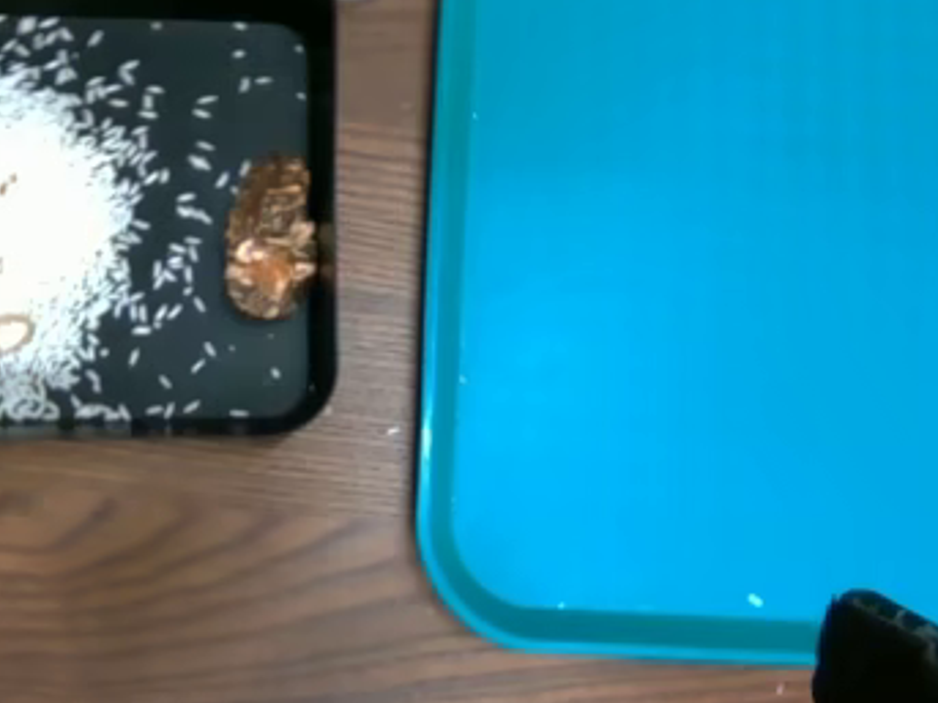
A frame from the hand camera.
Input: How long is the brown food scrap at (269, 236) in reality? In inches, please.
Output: It comes to about 2.4 in.
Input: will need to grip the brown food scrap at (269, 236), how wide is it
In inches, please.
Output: About 1.3 in.
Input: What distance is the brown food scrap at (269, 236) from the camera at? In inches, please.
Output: I'd estimate 13.2 in.
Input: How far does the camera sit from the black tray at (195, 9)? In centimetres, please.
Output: 36.3 cm or so.
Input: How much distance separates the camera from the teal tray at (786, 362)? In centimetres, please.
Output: 37.0 cm.
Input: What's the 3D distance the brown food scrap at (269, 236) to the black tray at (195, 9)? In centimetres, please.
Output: Straight line: 10.5 cm.
